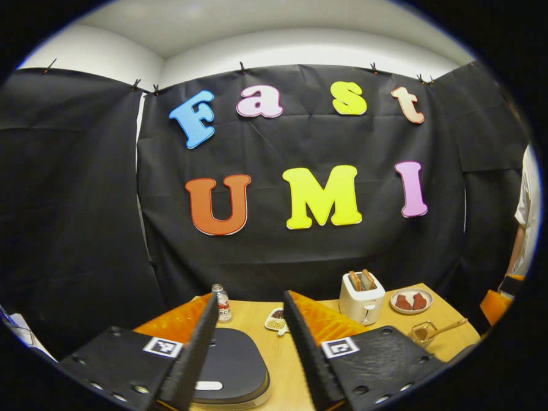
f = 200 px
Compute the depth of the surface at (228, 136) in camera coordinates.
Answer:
About 849mm.
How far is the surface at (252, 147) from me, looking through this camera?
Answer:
About 843mm.
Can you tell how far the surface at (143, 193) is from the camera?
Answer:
About 862mm.
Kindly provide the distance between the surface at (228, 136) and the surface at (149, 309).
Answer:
About 1109mm.
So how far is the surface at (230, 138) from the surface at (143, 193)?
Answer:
About 559mm.
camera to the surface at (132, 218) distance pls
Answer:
About 779mm.
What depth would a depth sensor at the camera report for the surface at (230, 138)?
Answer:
About 849mm.
